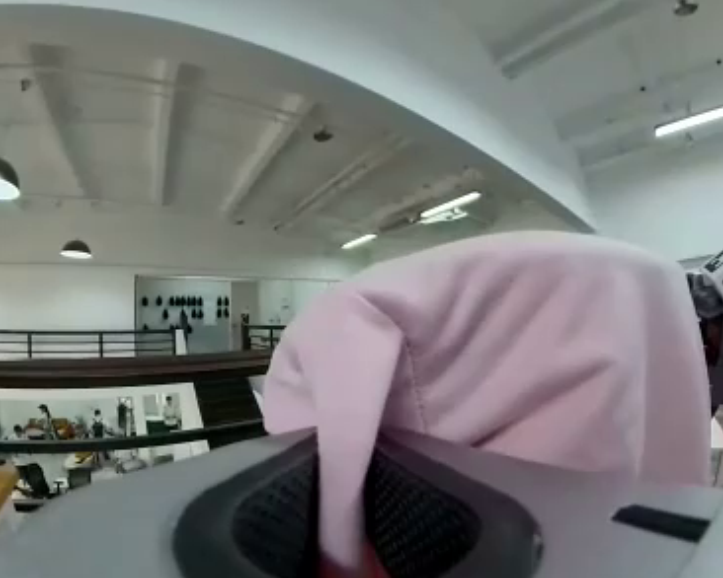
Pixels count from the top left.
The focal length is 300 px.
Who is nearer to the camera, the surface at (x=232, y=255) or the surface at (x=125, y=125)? Going with the surface at (x=125, y=125).
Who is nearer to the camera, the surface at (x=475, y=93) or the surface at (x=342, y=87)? Going with the surface at (x=342, y=87).
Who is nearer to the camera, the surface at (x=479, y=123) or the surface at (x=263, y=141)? Going with the surface at (x=479, y=123).
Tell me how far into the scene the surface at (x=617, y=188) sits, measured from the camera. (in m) Estimated at 3.96m.
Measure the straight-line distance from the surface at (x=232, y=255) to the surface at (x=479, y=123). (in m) Straight line: 5.94m.
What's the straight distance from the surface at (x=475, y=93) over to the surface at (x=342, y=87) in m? About 1.46m apart.
